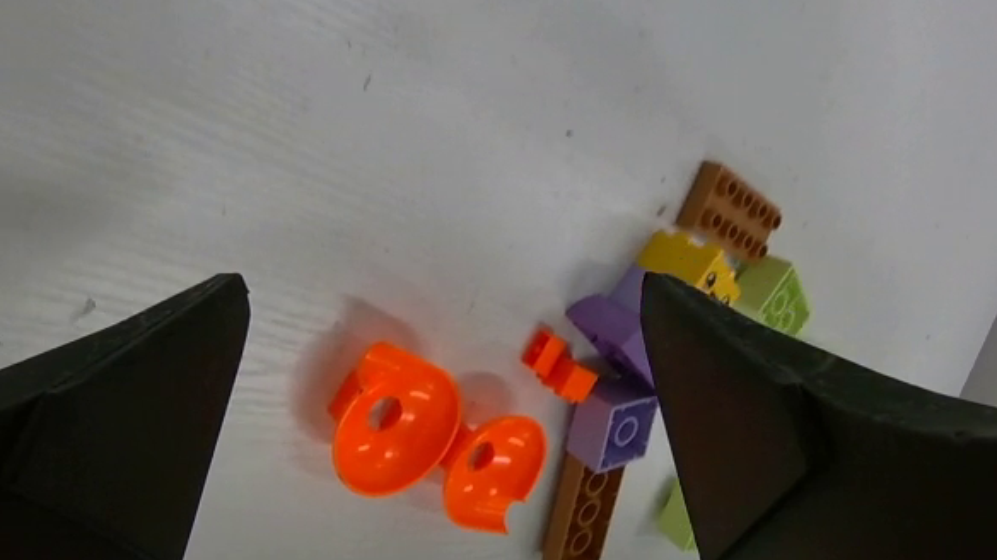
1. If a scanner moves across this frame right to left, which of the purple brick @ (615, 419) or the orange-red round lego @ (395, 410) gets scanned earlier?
The purple brick
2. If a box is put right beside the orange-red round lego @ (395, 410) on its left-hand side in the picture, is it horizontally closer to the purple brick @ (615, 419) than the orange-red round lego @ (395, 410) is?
No
